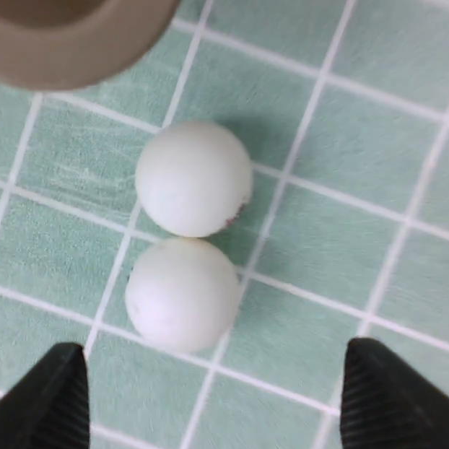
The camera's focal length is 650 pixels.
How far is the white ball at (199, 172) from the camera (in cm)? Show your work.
Real span ≈ 4.0 cm
Opposite edges: (152, 219), (235, 137)
Span in the image = √((235 - 152)² + (219 - 137)²) = 117 px
Depth = focal length · real span / span in the image = 650 · 4.0 / 117 = 22.2 cm
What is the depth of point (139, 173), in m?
0.226
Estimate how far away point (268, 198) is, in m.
0.254
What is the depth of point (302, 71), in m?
0.248
